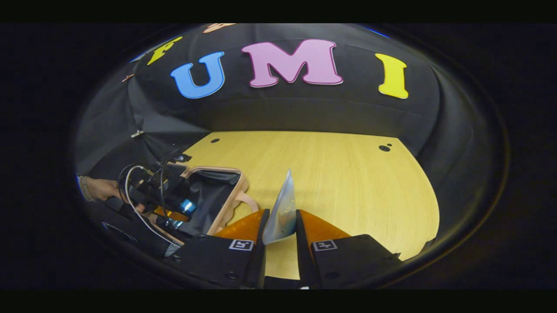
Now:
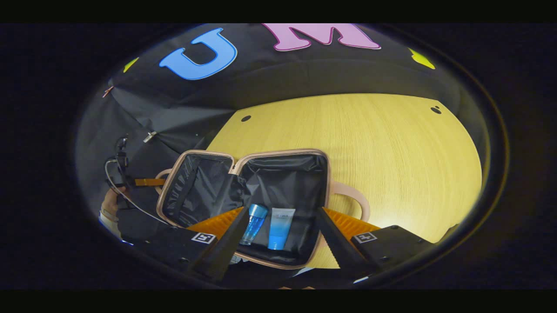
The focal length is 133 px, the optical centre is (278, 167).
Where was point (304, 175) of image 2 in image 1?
[229, 188]
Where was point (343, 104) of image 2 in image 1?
[292, 140]
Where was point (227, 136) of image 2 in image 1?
[194, 152]
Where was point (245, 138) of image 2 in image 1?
[207, 156]
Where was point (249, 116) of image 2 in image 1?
[218, 139]
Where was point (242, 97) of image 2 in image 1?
[217, 122]
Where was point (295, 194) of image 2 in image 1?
[219, 199]
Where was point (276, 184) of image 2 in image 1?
[210, 191]
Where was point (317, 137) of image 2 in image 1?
[254, 163]
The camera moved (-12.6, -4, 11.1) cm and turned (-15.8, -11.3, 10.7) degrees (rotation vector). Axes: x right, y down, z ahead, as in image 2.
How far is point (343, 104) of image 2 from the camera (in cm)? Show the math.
In image 1: (292, 140)
Lens distortion: too large to triangulate
Depth ≈ 42.4 cm
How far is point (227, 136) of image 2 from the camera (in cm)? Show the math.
In image 1: (194, 152)
Lens distortion: too large to triangulate
Depth ≈ 57.6 cm
